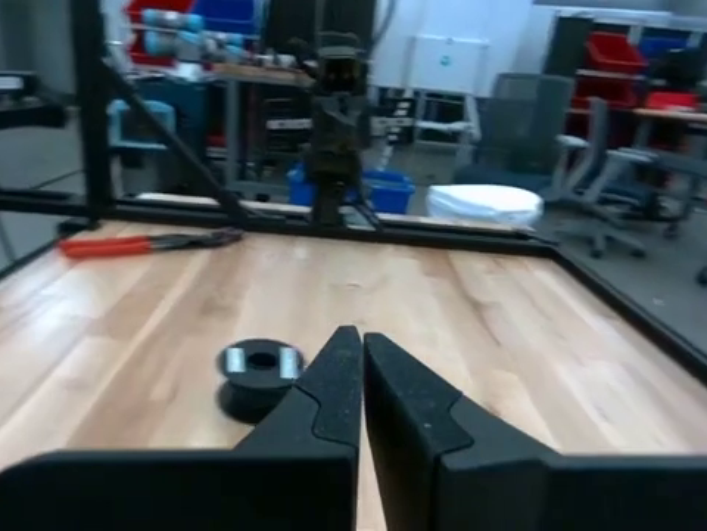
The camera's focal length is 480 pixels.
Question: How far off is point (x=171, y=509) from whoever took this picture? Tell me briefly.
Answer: Close to 3.4 cm.

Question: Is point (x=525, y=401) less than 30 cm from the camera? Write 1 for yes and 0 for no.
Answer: 0

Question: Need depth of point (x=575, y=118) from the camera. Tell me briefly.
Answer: It's 387.3 cm away.

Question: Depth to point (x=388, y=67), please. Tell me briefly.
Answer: About 467.9 cm from the camera.

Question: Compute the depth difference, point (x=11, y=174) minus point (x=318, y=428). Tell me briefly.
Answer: 346.1 cm farther.

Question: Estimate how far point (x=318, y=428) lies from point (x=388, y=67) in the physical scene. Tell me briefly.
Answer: It's about 502.3 cm.

